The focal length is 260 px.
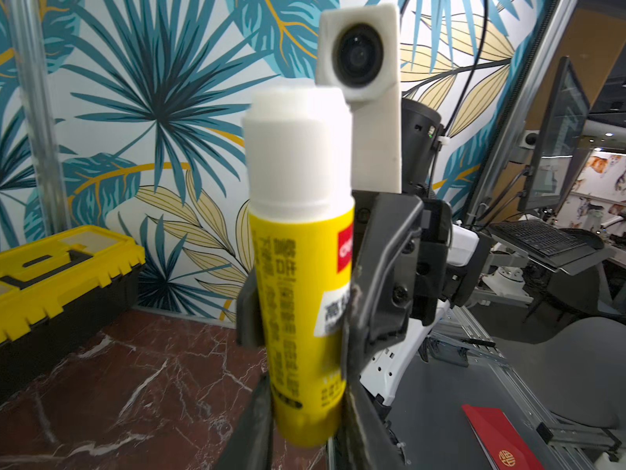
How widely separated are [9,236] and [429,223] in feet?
2.782

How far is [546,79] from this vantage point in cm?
55.7

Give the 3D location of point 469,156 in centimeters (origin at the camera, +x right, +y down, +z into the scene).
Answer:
(36.6, -17.3, 62.6)

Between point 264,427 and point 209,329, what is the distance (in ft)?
2.283

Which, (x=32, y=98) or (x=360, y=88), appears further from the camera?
(x=32, y=98)

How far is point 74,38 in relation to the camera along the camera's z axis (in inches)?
20.79

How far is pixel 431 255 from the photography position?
0.449 ft

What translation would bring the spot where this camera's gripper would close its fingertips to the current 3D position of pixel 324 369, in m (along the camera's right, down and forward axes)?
(0.005, -0.019, -0.029)

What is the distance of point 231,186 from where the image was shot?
2.096 feet

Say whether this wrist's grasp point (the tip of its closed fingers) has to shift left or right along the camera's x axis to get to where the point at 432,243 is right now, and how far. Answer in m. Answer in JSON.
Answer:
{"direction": "right", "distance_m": 0.063}

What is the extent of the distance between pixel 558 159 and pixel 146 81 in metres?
0.880

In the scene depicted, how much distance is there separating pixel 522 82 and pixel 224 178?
26.60 inches

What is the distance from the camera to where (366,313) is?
0.067 metres

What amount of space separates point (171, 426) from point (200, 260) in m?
0.360

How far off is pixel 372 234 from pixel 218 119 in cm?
59.3

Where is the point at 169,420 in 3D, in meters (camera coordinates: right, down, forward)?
(-0.264, 0.318, 0.475)

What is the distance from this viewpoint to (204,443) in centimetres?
45.9

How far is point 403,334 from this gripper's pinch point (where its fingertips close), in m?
0.058

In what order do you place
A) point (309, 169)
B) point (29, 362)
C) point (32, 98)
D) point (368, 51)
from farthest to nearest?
point (32, 98) > point (29, 362) > point (368, 51) > point (309, 169)

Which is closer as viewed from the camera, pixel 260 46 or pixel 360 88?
pixel 360 88

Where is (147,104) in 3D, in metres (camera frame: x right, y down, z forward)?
(-0.368, -0.271, 0.572)

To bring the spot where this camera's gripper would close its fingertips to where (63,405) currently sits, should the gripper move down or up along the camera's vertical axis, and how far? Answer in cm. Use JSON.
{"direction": "down", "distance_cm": 23.4}

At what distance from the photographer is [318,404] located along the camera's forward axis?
6.9cm

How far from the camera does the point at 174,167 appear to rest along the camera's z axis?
24.47 inches

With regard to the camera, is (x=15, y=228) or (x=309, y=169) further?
(x=15, y=228)

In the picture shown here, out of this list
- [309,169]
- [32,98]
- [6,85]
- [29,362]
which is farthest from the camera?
[32,98]

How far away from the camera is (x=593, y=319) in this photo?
38.66 inches
